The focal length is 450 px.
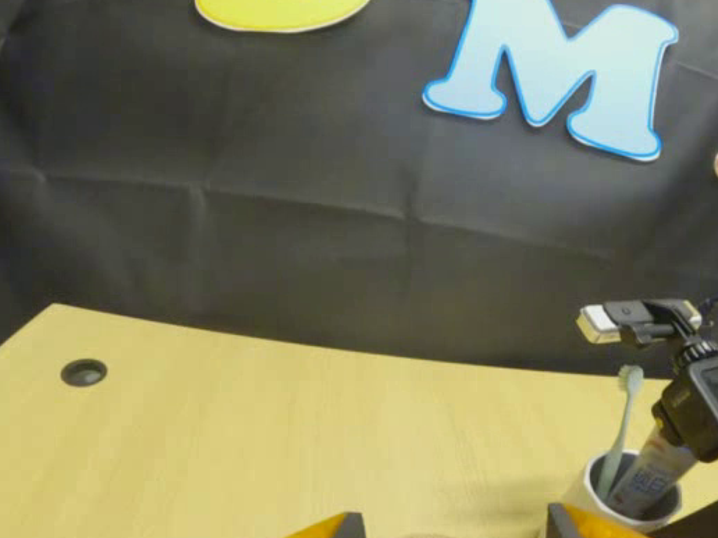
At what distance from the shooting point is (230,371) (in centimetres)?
56.0

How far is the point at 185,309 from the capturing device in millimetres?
760

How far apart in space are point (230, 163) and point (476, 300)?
49.2 centimetres

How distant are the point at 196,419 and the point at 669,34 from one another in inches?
40.79

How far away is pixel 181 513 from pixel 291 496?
0.108 metres

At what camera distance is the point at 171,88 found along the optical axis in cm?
65.7

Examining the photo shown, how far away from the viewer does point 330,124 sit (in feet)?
2.223

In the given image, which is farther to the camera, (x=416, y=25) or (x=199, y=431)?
(x=416, y=25)

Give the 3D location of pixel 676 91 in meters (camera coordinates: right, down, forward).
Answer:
(0.556, -0.407, 0.612)

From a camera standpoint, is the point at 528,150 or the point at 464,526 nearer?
the point at 464,526

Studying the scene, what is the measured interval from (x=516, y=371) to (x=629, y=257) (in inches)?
12.97

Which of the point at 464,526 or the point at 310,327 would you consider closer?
the point at 464,526

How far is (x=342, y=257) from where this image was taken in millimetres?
729

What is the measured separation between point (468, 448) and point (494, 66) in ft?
2.138

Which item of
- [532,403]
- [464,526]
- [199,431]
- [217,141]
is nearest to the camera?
[464,526]

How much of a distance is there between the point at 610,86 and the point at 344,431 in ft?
2.441

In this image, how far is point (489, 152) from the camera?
676 millimetres

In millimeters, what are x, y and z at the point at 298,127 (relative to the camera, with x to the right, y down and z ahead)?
(-105, -257, 680)

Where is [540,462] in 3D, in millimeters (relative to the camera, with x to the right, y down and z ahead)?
(206, 258, 444)

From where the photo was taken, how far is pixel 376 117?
67.3cm

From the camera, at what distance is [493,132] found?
0.668 m

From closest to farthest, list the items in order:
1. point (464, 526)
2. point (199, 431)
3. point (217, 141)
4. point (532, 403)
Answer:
point (464, 526) → point (199, 431) → point (532, 403) → point (217, 141)

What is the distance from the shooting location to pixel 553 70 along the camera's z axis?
632mm
